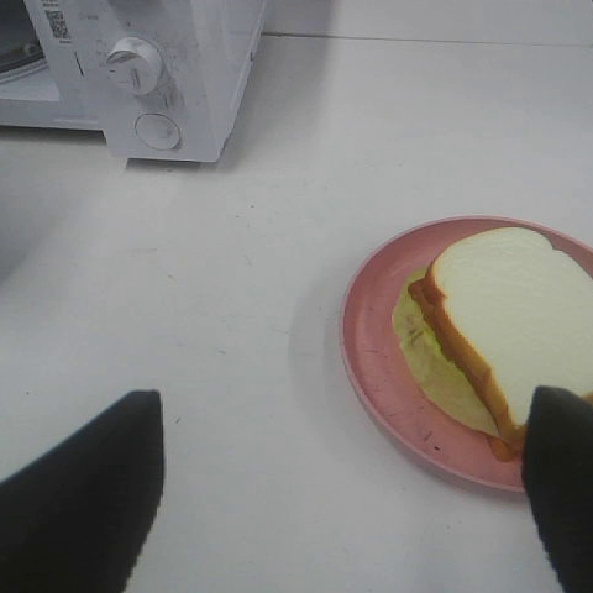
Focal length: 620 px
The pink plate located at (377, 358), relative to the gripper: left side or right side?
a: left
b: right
b
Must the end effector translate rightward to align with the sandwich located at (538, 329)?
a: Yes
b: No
a
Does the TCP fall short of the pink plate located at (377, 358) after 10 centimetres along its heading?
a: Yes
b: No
a
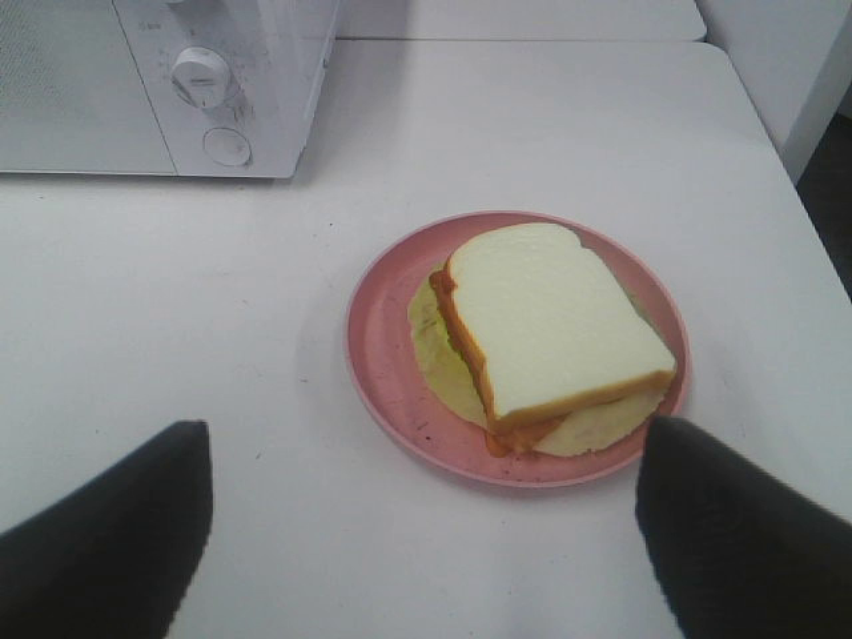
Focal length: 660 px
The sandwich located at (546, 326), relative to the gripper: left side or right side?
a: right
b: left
a
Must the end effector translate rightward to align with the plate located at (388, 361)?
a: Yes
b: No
b
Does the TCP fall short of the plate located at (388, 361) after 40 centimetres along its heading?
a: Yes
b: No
b
